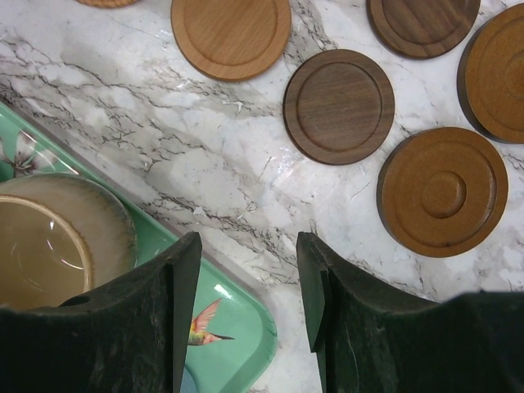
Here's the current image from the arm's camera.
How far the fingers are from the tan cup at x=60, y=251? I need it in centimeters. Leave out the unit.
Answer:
17.6
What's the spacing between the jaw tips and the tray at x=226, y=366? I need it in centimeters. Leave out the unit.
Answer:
18.8
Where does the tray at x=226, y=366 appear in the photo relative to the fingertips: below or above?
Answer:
below
